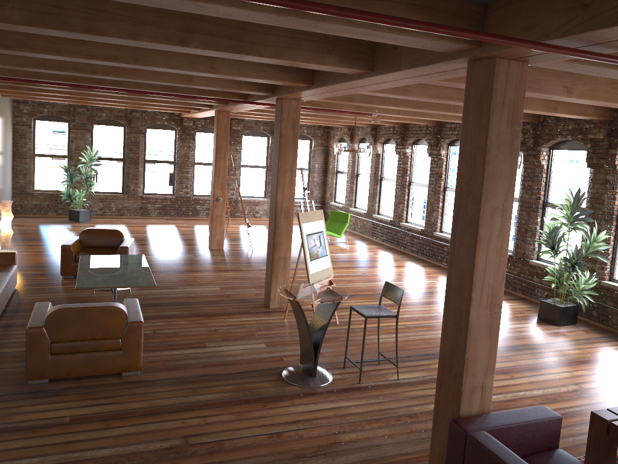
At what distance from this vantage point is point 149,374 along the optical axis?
17.9ft

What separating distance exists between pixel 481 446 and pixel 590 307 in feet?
19.5

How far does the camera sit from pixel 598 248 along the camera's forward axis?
7952 mm

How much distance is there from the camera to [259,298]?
846 cm

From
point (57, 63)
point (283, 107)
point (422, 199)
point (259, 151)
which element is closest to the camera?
point (57, 63)

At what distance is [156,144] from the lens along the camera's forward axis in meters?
16.1

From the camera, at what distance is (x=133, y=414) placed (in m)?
4.66

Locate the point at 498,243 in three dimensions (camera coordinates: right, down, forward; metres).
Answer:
(1.33, 0.25, 3.75)

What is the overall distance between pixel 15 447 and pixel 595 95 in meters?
6.44

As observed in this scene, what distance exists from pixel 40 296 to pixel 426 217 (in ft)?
27.1

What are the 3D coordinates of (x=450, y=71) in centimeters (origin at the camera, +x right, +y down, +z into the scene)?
(113, -108, 428)

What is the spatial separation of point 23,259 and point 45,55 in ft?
19.6

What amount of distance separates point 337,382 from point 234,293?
340 cm

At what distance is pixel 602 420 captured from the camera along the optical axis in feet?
13.1

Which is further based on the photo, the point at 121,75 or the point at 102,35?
the point at 121,75

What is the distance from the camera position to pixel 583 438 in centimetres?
476

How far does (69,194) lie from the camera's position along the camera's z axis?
1464cm

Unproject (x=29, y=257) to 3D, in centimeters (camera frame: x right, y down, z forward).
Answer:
(-530, 94, 1015)

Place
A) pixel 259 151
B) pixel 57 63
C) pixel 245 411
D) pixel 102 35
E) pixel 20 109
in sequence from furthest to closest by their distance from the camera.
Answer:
1. pixel 259 151
2. pixel 20 109
3. pixel 57 63
4. pixel 245 411
5. pixel 102 35

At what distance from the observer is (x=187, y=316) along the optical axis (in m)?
7.32

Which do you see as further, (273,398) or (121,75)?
(121,75)

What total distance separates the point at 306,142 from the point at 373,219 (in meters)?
4.29

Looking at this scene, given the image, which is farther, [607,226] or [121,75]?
[607,226]
